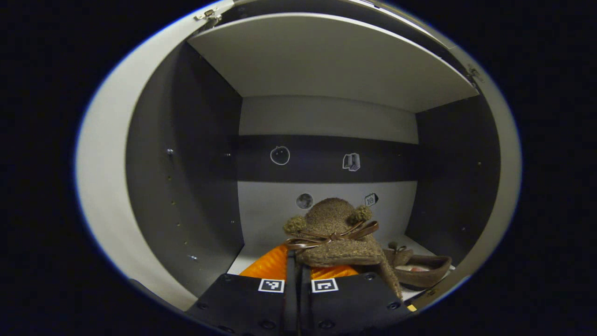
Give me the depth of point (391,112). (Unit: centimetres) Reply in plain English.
The depth is 30.7 cm.
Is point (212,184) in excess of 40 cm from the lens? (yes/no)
No.
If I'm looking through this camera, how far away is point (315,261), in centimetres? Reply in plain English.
9.4 cm, roughly.
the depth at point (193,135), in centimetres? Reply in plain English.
About 15.7 cm.
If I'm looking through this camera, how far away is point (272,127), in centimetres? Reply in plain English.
Depth: 32.0 cm.
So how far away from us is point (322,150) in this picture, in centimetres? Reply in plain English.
32.1 cm.
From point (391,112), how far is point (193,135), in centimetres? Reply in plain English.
Approximately 42.7 cm.
